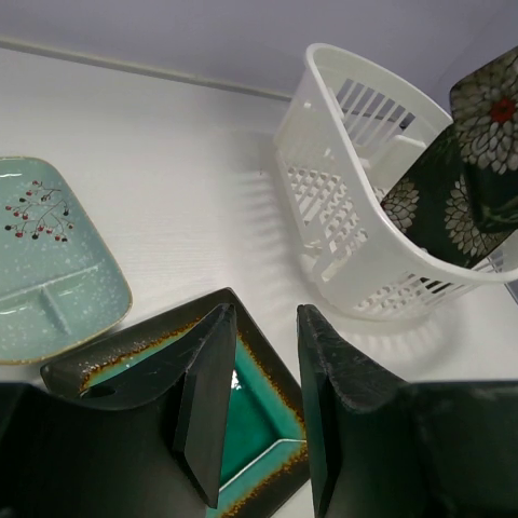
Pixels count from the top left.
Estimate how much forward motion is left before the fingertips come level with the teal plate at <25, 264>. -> Approximately 0.156 metres
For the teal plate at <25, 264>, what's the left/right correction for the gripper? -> Left: 0.223 metres
